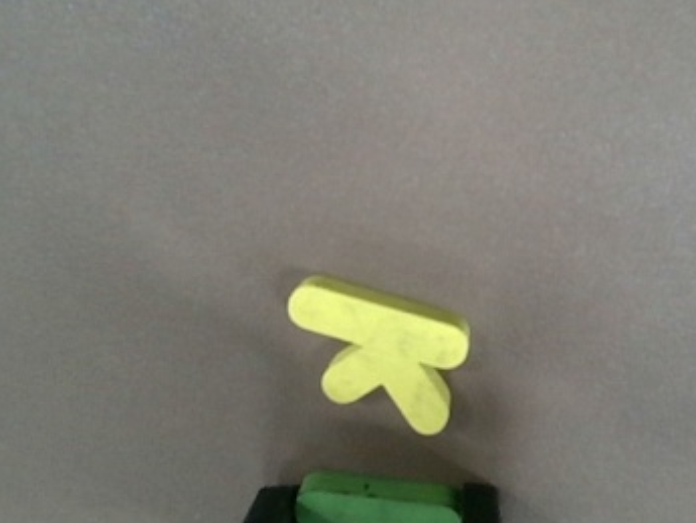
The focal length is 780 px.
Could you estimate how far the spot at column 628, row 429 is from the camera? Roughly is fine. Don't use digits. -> fourteen centimetres
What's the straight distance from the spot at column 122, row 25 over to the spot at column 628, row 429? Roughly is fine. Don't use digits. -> twelve centimetres
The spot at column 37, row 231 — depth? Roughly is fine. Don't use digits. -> fifteen centimetres
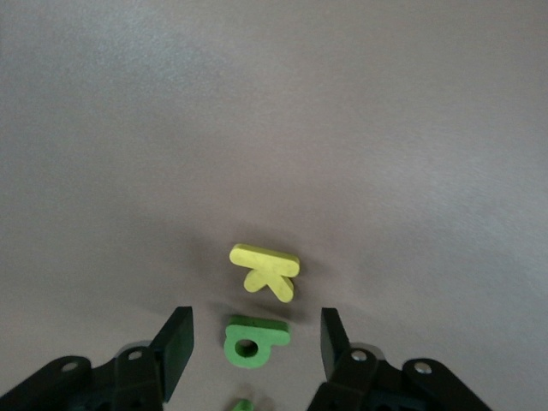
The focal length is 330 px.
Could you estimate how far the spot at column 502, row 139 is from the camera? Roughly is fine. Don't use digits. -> fifteen centimetres
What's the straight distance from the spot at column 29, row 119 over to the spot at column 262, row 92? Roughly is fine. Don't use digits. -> eleven centimetres
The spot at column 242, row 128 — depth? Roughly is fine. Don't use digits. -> fifteen centimetres
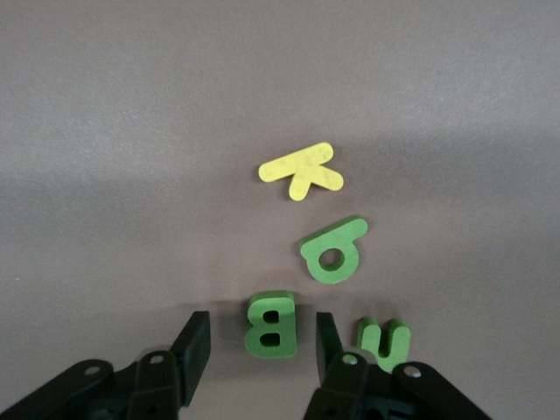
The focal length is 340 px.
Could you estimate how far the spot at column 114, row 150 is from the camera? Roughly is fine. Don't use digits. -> fifteen centimetres
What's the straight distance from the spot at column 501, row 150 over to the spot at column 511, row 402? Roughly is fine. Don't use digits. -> thirteen centimetres
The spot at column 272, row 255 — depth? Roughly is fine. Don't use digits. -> sixteen centimetres
